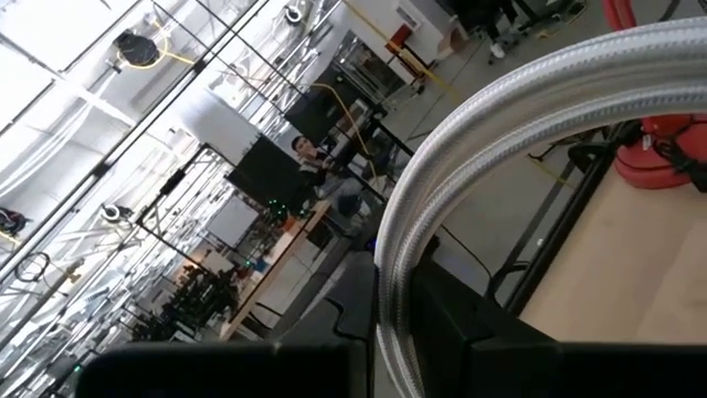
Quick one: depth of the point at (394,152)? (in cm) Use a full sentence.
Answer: Relative to the camera, the point at (394,152) sits at a depth of 351cm.
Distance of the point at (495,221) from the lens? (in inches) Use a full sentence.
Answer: The depth of the point at (495,221) is 98in.
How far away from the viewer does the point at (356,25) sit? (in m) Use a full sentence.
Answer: The point at (356,25) lies at roughly 4.57m from the camera.
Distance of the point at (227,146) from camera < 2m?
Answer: No.
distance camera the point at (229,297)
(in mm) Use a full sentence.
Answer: The camera is separated from the point at (229,297) by 2891mm.
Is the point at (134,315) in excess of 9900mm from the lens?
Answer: No.
